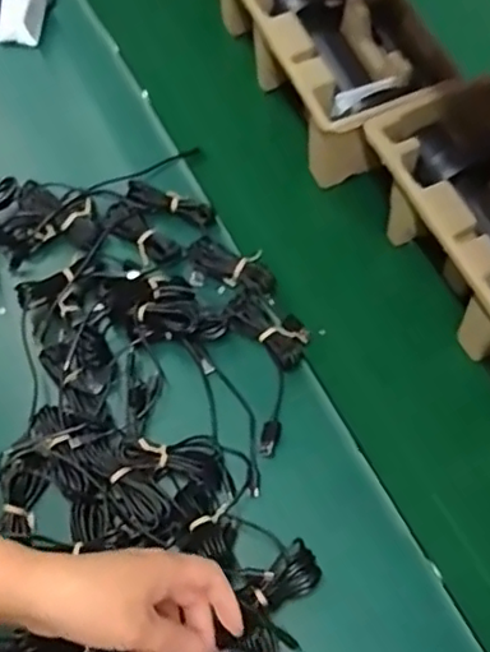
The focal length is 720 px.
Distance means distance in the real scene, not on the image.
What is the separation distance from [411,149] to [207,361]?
0.26 m

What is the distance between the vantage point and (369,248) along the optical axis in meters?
0.76

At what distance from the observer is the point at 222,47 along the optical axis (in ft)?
2.89

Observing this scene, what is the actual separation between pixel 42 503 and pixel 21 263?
0.24 m

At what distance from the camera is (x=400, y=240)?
27.63 inches

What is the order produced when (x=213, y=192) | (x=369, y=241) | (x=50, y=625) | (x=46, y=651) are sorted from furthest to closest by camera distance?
(x=213, y=192), (x=369, y=241), (x=46, y=651), (x=50, y=625)

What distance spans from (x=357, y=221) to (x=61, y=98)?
382 millimetres

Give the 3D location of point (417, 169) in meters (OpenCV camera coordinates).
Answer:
(0.152, -0.137, 0.643)

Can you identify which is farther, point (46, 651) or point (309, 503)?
point (309, 503)

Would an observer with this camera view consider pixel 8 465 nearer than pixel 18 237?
Yes

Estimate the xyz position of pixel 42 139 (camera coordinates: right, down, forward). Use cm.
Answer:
(-24.2, -22.1, 88.4)

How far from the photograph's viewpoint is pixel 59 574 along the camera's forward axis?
37.3 centimetres

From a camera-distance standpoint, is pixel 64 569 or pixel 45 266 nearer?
pixel 64 569

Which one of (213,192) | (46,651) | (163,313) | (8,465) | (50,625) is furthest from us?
(213,192)

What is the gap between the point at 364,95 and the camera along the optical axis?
2.194 feet

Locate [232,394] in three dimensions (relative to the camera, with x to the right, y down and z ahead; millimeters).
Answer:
(-11, 62, 640)

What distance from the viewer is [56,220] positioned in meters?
0.70

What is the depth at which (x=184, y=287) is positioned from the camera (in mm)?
668

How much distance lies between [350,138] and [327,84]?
6.4cm

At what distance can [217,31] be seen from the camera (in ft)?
2.92

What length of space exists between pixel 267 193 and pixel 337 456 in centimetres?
33.3

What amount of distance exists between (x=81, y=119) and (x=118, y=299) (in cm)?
32.5

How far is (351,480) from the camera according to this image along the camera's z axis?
60.4 cm
